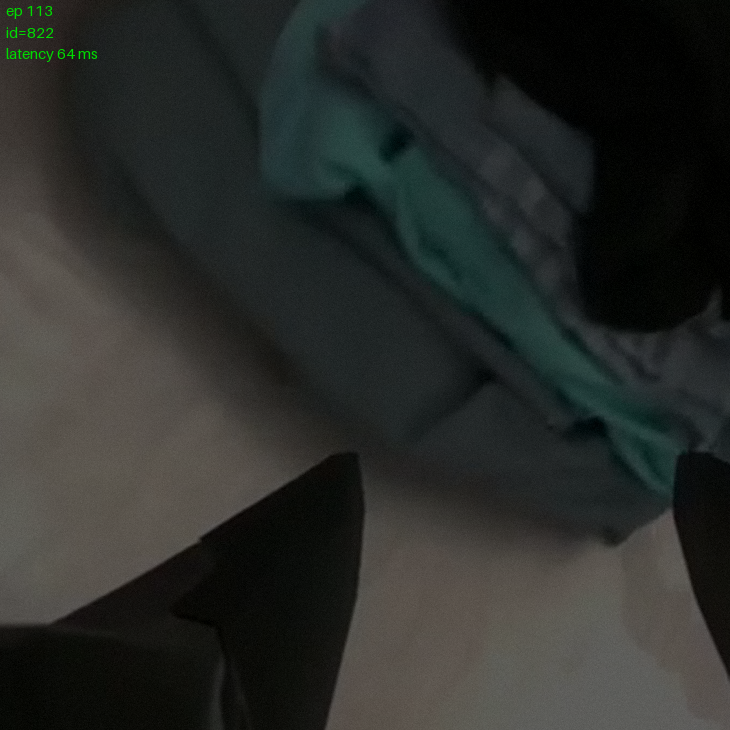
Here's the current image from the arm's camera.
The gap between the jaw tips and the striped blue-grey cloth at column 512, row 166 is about 5.8 inches.
